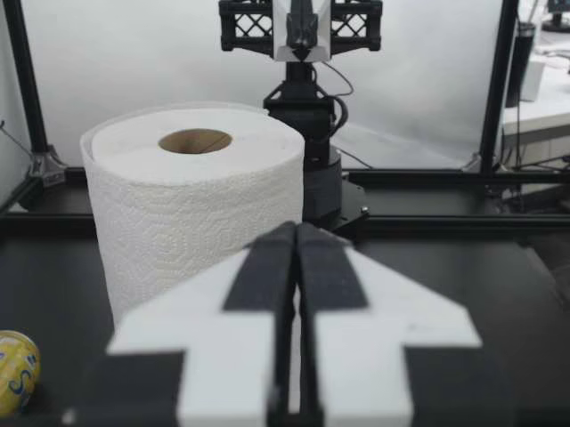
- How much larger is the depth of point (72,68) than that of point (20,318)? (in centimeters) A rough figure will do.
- about 28 cm
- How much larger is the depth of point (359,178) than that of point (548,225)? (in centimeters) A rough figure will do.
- about 14 cm
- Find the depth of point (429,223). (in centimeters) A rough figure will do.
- about 73 cm
